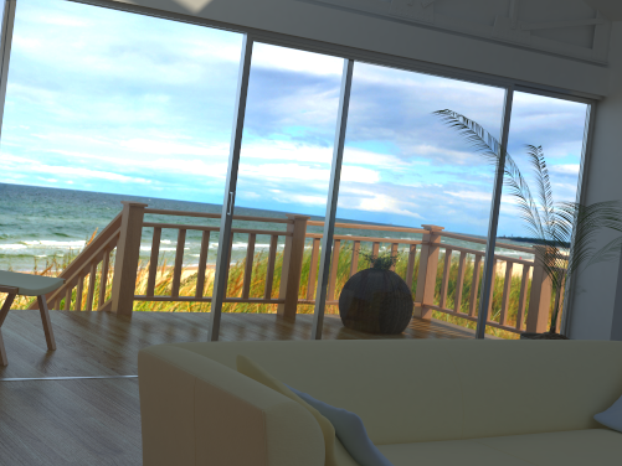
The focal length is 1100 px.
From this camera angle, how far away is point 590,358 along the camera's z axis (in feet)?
15.3

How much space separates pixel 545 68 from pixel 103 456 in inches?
166

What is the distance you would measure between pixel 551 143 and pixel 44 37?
6.68m

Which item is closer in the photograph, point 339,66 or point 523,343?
point 523,343

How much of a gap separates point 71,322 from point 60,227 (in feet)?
16.7

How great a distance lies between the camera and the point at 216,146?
12962 millimetres

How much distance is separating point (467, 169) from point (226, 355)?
383 cm

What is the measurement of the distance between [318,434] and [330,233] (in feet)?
12.1

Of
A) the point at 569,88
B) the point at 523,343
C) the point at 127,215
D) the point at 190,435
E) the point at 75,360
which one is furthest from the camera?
the point at 127,215

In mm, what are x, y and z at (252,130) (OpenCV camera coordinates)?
(-333, -592, 6398)

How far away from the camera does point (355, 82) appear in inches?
265

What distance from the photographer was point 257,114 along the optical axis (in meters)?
6.40

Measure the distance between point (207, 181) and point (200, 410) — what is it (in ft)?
32.0

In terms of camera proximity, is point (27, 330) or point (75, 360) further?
point (27, 330)

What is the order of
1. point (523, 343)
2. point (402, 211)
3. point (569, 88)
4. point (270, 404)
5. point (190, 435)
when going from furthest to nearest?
1. point (569, 88)
2. point (402, 211)
3. point (523, 343)
4. point (190, 435)
5. point (270, 404)

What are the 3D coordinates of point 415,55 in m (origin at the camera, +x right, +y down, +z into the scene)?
(0.65, -1.12, 6.84)

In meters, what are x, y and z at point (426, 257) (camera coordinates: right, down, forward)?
(0.75, 0.16, 7.17)

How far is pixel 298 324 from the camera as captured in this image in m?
6.72

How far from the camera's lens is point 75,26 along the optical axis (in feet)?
40.7

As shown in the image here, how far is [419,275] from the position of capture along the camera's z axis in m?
7.16

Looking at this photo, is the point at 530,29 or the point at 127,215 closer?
the point at 530,29

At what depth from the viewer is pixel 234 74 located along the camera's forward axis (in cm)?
1292

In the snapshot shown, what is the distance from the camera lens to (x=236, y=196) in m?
6.40
